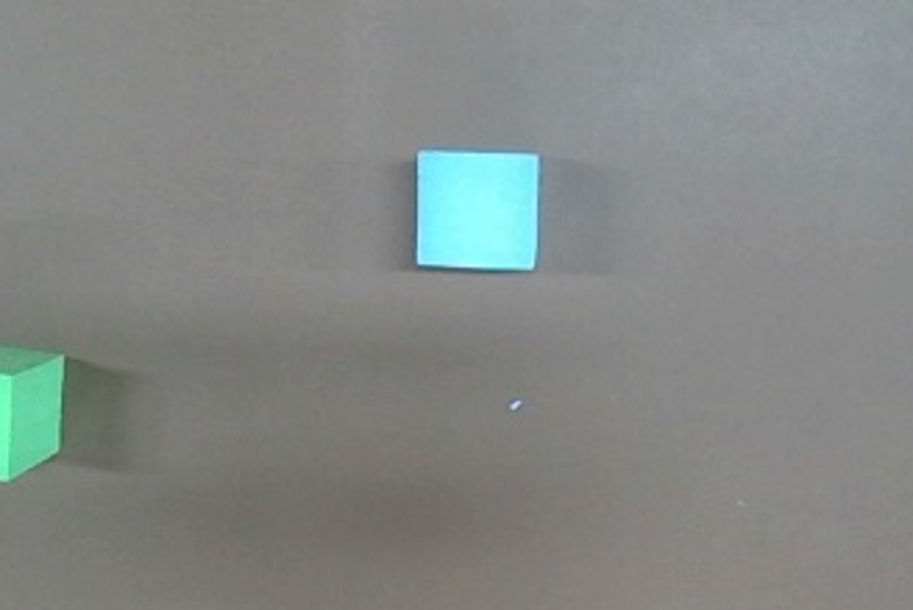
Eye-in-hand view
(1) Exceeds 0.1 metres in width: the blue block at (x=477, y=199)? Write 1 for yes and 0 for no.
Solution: 0
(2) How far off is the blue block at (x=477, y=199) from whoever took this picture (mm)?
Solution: Around 550 millimetres.
